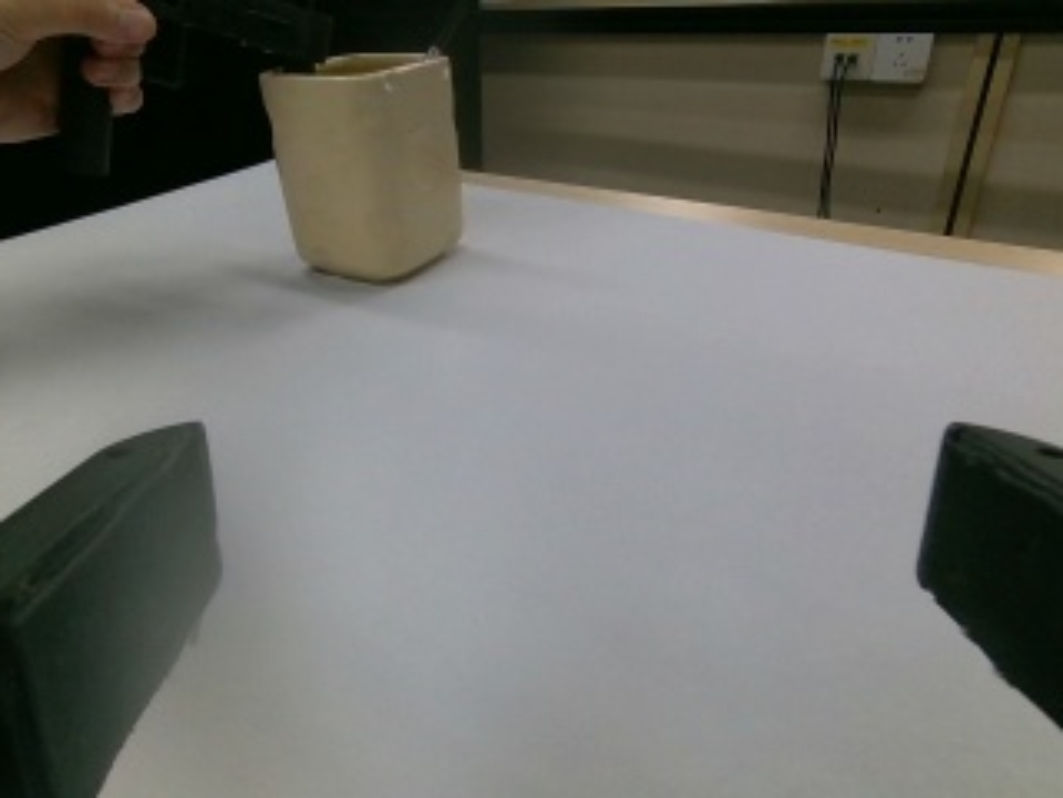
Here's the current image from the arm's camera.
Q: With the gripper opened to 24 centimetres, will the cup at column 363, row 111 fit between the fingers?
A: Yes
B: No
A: A
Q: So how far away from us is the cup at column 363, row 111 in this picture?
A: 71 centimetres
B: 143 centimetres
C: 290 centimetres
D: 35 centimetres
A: D
